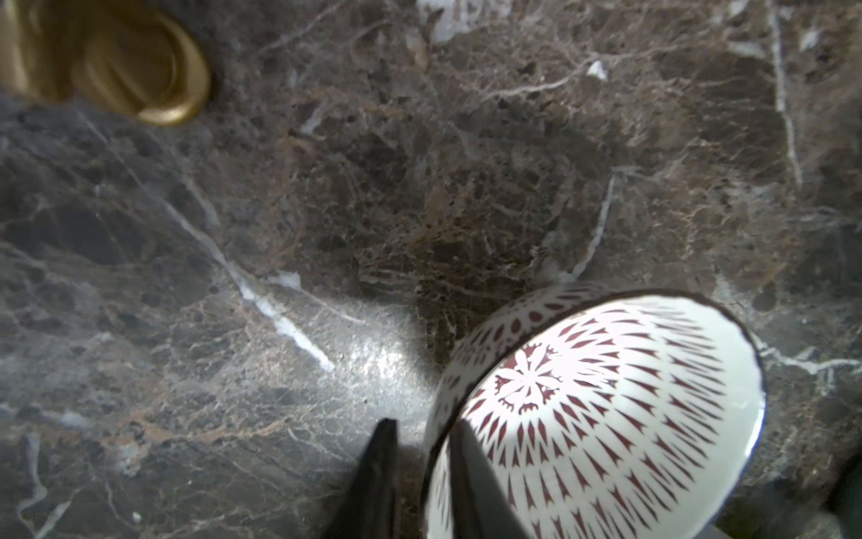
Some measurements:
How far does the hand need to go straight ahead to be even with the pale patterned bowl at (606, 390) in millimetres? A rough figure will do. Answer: approximately 27 millimetres
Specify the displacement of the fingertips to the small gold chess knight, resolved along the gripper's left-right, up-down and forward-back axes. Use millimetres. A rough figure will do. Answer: left by 70 millimetres, up by 97 millimetres, forward by 19 millimetres
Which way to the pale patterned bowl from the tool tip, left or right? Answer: right
